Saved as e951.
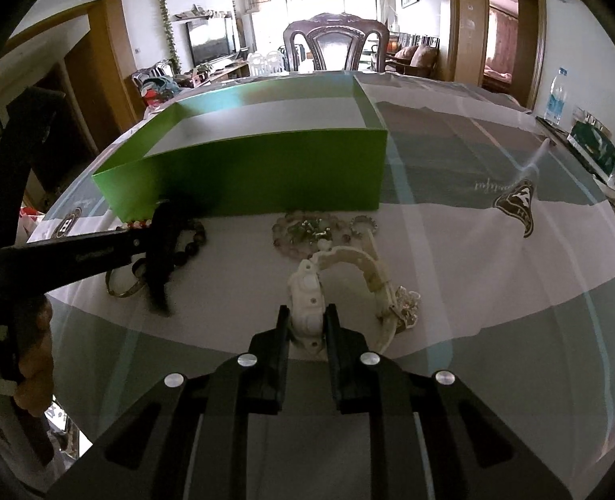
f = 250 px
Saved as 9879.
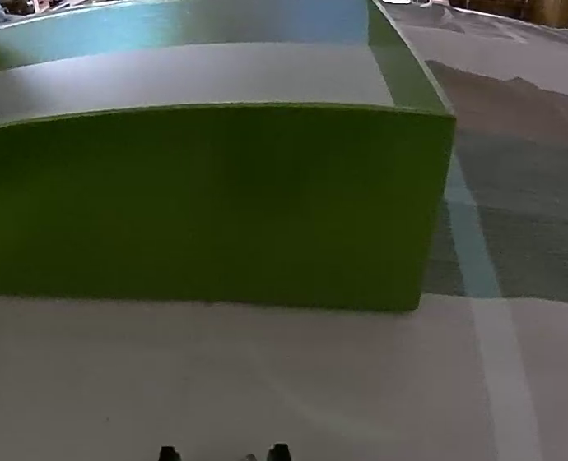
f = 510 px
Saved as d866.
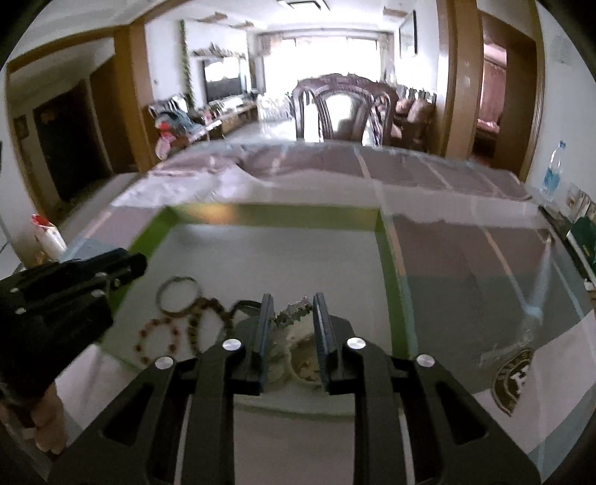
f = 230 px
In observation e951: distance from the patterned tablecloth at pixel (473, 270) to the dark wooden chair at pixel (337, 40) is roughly 1.05 meters
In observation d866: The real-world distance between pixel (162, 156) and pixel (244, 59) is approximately 3.37 meters.
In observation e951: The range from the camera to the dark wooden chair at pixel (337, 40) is 0.74 meters.
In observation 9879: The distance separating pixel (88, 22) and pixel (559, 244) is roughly 0.30 meters.
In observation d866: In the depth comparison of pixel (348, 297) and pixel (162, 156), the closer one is pixel (348, 297).
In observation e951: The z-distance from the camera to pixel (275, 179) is 0.18 meters.
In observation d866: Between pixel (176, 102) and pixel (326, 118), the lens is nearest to pixel (326, 118).
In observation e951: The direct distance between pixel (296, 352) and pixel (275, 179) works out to 0.12 meters.
